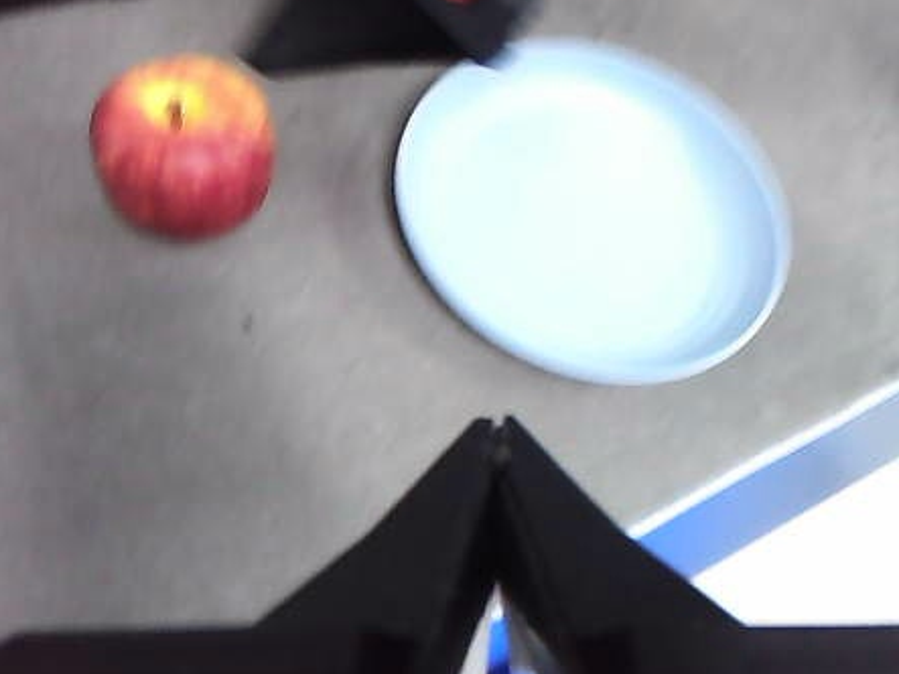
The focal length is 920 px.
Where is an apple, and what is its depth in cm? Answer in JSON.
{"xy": [183, 139], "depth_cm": 36.7}
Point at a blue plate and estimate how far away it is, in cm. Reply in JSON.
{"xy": [593, 214], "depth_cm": 46.6}
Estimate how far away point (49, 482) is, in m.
0.348
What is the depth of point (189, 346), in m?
0.389
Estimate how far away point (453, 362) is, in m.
0.411
